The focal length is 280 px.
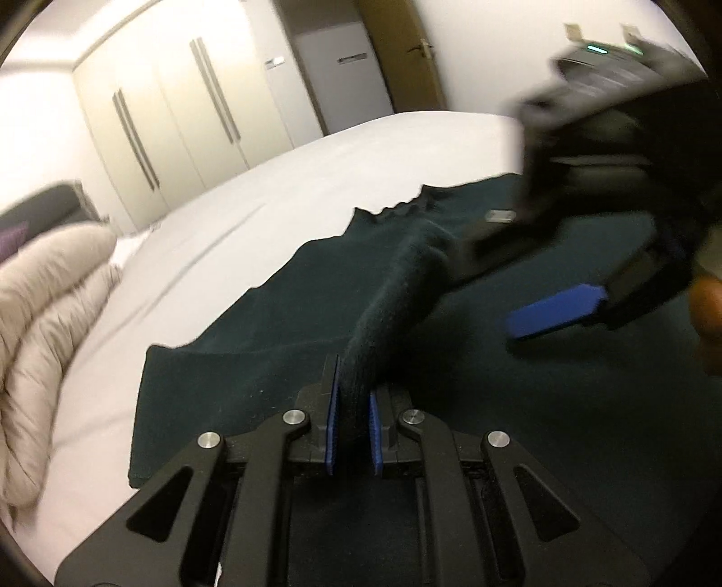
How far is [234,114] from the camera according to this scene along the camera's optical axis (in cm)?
156.3

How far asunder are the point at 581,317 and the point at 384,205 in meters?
0.345

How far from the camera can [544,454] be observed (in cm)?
9.9

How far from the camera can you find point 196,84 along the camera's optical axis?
131.4 cm

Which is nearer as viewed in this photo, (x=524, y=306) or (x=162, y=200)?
(x=524, y=306)

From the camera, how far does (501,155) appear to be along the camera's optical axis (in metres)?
0.421

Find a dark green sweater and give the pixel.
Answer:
(280, 325)

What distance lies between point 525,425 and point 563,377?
0.036 metres

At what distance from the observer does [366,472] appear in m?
0.119

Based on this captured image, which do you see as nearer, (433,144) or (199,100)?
(433,144)

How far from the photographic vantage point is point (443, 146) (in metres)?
0.543

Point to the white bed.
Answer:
[189,252]

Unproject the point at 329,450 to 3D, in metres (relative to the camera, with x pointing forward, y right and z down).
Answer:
(0.066, -0.007, 0.042)

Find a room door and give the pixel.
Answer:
(406, 49)

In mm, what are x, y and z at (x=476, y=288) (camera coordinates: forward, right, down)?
(167, 78, -5)

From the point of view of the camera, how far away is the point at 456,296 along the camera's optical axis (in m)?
0.167

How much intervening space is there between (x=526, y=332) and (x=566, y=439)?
66mm

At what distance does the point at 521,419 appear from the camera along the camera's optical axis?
11.3 centimetres

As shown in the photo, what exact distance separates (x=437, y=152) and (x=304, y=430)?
23.62 inches

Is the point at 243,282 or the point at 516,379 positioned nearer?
the point at 516,379
